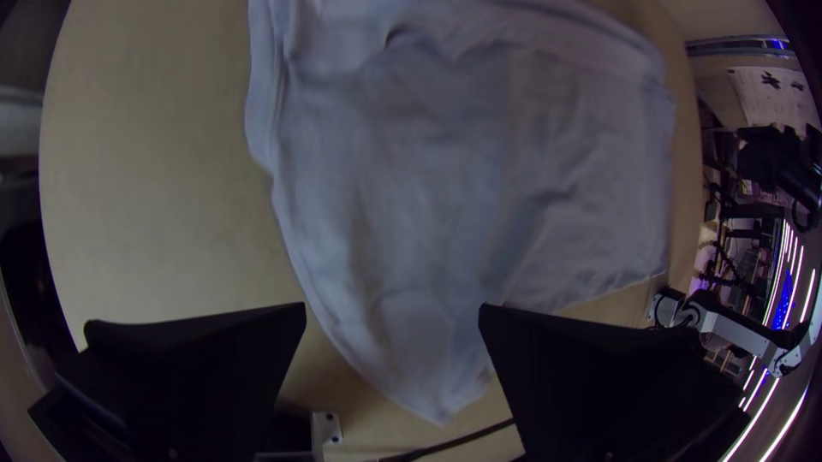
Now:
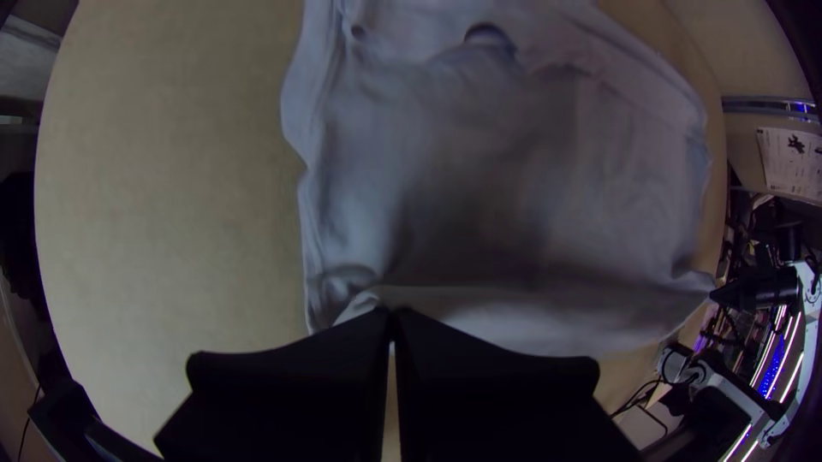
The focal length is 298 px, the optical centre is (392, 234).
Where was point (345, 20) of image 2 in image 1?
[284, 48]
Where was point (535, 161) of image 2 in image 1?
[472, 137]
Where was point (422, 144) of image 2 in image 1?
[365, 142]
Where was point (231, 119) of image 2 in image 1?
[209, 149]
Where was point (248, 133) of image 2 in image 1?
[225, 158]
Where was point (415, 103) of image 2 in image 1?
[354, 110]
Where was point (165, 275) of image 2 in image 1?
[176, 287]
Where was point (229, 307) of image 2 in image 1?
[232, 303]
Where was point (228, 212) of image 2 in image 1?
[219, 225]
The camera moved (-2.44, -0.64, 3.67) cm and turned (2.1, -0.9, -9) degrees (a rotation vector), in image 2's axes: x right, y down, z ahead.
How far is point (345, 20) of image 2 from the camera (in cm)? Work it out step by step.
Match in image 1: (284, 48)
Lens distortion: too large to triangulate
Estimated depth ~ 14.9 cm
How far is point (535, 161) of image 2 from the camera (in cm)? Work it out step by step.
Match in image 1: (472, 137)
Lens distortion: too large to triangulate
Estimated depth ~ 19.6 cm
